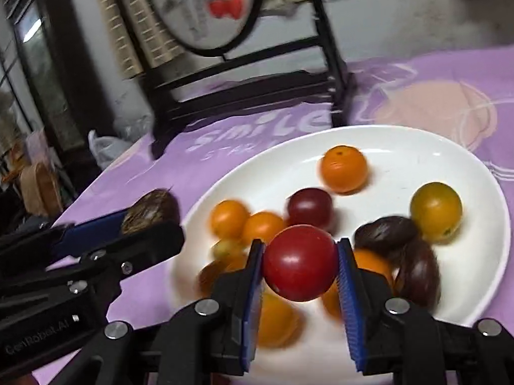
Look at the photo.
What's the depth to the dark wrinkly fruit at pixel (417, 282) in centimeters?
14.4
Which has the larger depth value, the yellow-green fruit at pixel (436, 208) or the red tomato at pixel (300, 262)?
yellow-green fruit
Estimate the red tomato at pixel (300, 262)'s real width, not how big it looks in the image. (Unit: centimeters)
2.8
